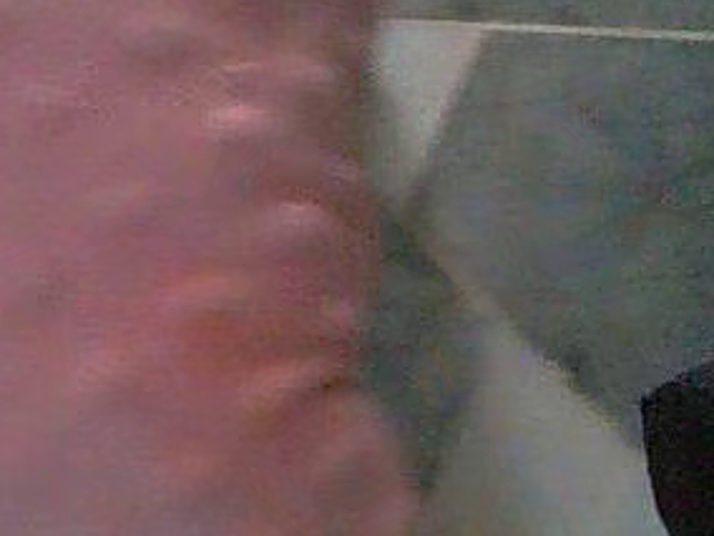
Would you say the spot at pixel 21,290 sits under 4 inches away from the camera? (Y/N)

N

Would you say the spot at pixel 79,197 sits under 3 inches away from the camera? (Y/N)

N

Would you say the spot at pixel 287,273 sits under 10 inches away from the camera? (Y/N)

Y

